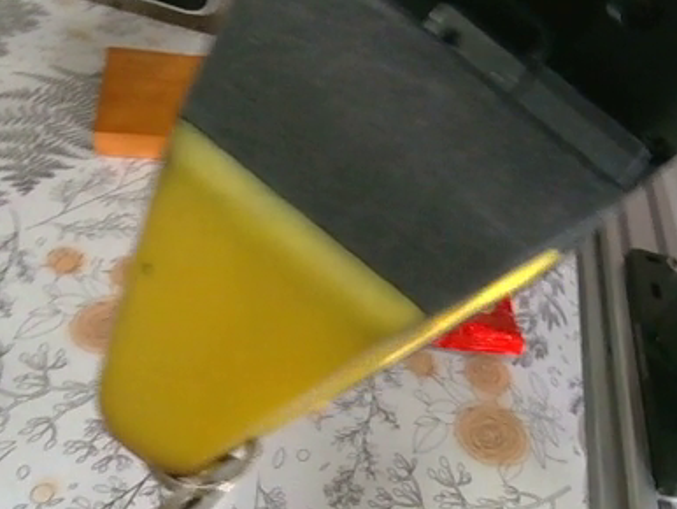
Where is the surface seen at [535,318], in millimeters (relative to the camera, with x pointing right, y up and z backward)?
(122, -40, -415)

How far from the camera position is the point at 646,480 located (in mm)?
335

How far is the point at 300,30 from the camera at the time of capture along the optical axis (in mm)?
84

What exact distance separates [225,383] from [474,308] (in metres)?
0.032

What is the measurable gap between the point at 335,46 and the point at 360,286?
0.030m

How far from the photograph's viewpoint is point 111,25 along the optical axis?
1.992ft

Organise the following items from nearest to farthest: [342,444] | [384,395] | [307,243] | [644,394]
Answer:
[307,243]
[342,444]
[384,395]
[644,394]

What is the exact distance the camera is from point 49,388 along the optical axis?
1.055 feet

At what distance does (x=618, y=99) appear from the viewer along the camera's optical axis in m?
0.097

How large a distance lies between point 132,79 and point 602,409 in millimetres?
388

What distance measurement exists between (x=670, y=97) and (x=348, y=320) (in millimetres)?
55

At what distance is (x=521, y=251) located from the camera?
80mm

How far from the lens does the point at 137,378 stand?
3.26 inches

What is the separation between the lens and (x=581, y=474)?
332mm

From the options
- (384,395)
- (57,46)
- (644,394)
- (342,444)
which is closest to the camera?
(342,444)

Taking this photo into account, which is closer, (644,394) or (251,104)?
(251,104)

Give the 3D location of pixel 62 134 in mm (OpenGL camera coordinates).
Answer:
(-184, 80, -476)

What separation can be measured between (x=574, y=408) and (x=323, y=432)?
14.3 cm

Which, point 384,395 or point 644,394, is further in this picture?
point 644,394

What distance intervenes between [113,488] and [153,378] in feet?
0.770

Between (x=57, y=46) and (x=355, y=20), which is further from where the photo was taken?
(x=57, y=46)

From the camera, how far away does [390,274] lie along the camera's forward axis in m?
0.075

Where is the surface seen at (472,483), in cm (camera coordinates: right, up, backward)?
(6.5, -11.0, -31.8)
